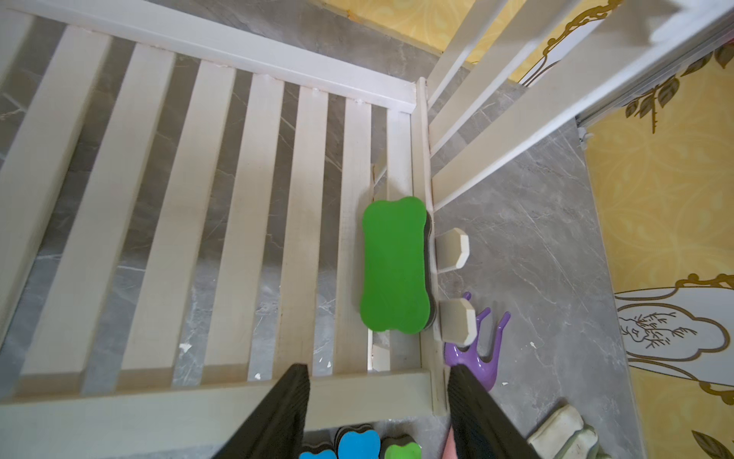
Is the separation between the green eraser at (x=396, y=306) and the tool tip below 2.4 cm? Answer yes or no.
No
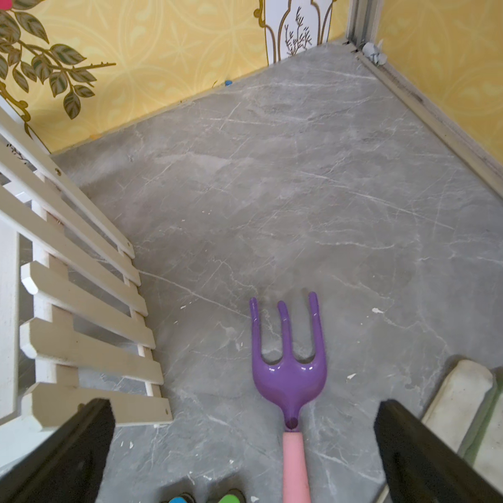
Is the separation between the pink handle and the tool tip below 8.3 cm? Answer yes or no.
No
